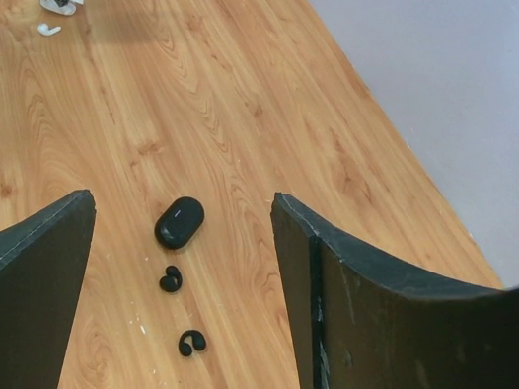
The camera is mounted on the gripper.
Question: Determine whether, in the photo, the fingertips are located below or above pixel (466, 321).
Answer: above

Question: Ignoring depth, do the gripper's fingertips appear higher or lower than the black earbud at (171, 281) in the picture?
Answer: higher

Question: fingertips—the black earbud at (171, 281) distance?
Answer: 303 millimeters

